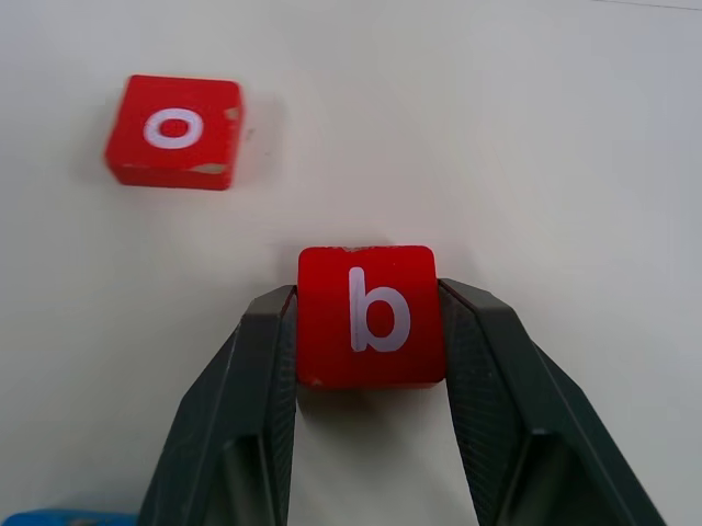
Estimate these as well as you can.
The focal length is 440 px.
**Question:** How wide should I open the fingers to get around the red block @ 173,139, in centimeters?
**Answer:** 3.1 cm

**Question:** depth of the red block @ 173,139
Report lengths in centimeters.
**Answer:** 11.2 cm

